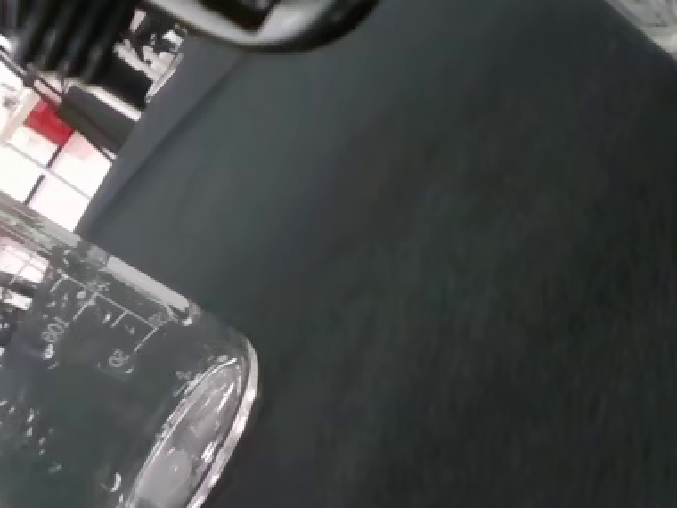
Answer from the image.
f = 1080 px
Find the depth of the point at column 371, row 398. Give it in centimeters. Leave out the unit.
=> 19.5
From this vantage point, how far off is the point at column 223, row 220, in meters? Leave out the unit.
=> 0.377
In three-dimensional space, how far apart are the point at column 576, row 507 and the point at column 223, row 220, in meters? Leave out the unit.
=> 0.261
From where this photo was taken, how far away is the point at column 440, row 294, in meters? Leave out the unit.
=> 0.194
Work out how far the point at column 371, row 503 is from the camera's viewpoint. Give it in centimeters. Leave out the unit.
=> 17.3
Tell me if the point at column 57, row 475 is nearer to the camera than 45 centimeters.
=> yes
